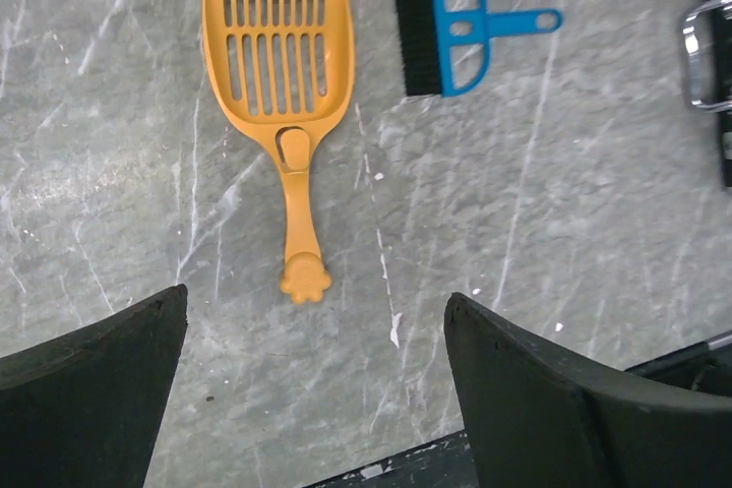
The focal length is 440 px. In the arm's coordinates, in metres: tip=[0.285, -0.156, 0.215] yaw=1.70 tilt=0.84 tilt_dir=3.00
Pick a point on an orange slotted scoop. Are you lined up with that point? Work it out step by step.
Orange slotted scoop: at (276, 41)
Going straight down, the gripper lands at: (251, 245)
Offset right in the picture ≈ 0.018 m
Offset up in the picture ≈ 0.154 m
Picture right, in the arm's axes = (cos(yaw), sin(yaw)) = (cos(1.70), sin(1.70)) = (-0.129, 0.992)
Picture up, in the arm's axes = (-sin(yaw), cos(yaw)) = (-0.992, -0.129)
Move = offset right × picture right + offset up × picture up = 0.018 × (-0.129, 0.992) + 0.154 × (-0.992, -0.129) = (-0.155, -0.002) m
New position = tip + move = (0.285, -0.156) + (-0.155, -0.002) = (0.130, -0.158) m
Length of the move = √((-0.155)² + (-0.002)²) = 0.155 m
Lined up (within 0.02 m)? 0.155 ≥ 0.02, so no
